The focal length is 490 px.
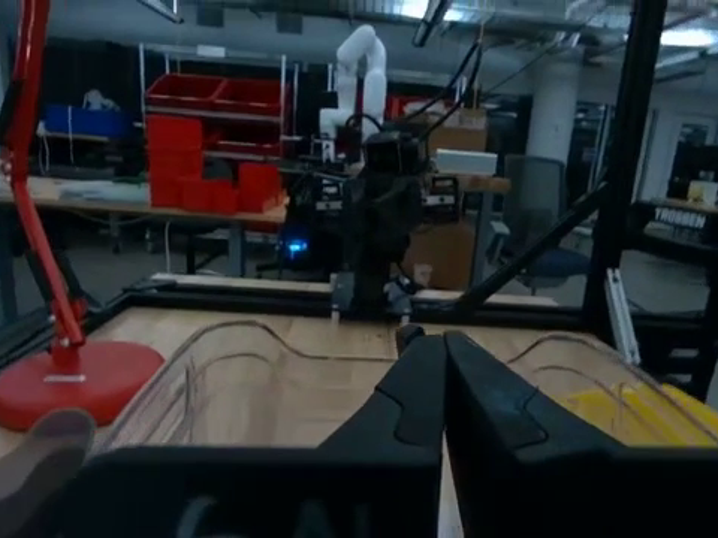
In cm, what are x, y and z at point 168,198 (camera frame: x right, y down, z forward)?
(-81.2, -30.4, 215.7)

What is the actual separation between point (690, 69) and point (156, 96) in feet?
17.00

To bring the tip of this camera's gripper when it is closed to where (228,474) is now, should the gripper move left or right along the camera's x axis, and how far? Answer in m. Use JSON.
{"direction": "left", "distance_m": 0.029}

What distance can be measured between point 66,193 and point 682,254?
7.906 feet

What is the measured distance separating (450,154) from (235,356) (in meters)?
1.95

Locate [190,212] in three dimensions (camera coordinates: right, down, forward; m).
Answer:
(-0.715, -0.240, 2.148)

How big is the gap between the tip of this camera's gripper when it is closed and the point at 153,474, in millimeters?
81

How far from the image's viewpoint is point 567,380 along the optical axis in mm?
601

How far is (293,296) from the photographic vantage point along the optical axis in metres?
0.84

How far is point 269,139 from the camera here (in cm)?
375.6

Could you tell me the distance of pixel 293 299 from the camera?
32.59 inches

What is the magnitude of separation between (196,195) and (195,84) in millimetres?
1971

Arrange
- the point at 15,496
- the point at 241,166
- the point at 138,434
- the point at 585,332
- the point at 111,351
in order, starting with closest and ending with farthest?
the point at 15,496 → the point at 138,434 → the point at 111,351 → the point at 585,332 → the point at 241,166

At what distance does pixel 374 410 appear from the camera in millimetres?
69

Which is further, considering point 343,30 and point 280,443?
point 343,30

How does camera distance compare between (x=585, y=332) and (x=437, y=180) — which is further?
(x=585, y=332)

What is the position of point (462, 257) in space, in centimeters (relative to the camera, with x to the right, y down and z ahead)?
(53.4, -5.7, 244.1)

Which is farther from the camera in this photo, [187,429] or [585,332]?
[585,332]

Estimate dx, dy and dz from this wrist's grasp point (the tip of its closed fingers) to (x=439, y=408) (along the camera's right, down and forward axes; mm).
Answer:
(-9, 0, -39)

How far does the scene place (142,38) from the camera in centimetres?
455.2

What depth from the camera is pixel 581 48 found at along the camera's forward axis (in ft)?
16.11

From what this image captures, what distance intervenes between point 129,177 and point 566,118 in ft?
13.69

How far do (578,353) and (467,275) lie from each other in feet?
5.87

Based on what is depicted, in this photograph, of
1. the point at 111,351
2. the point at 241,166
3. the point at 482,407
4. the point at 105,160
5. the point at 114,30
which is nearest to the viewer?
the point at 482,407

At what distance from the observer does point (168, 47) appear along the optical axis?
4578mm

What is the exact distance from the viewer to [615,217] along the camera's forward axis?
2.388 ft

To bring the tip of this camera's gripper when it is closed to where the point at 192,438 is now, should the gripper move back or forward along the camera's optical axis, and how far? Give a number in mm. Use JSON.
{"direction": "forward", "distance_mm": 331}
